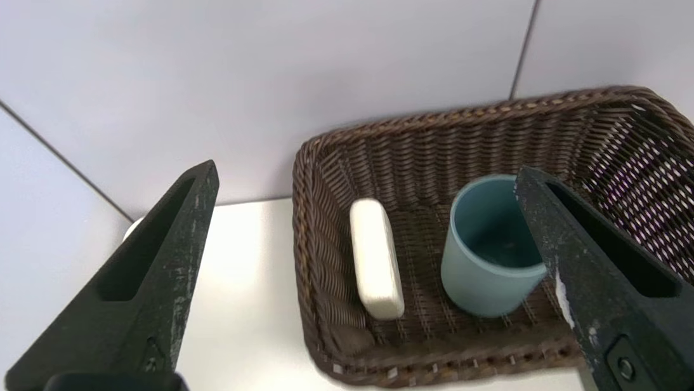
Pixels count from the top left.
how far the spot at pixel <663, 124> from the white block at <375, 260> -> 23.9 cm
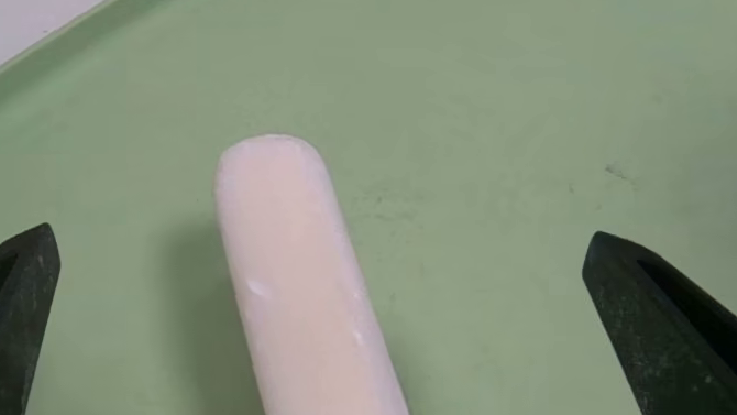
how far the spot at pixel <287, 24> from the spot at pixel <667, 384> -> 18.8 cm
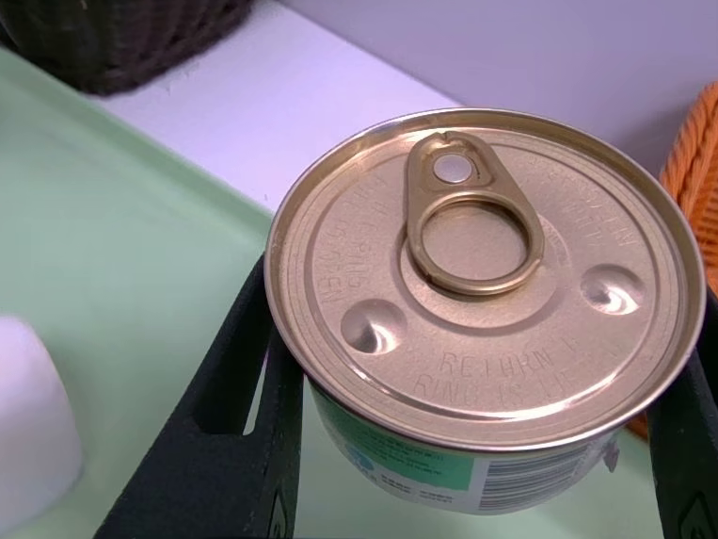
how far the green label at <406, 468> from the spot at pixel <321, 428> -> 11.7 cm
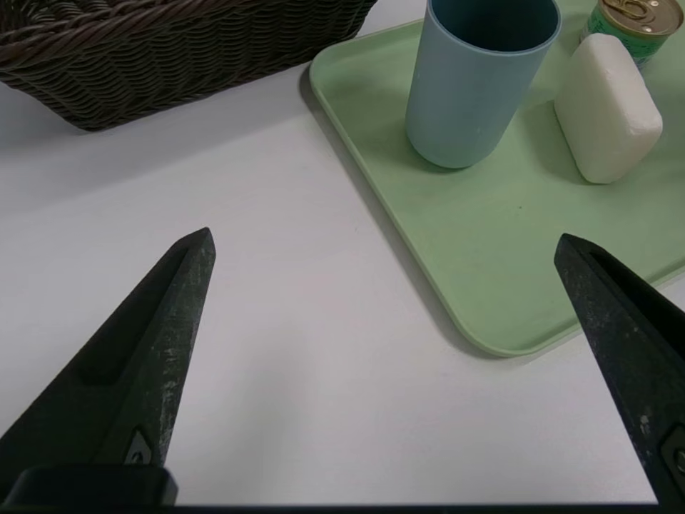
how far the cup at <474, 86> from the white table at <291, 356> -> 18.0 cm
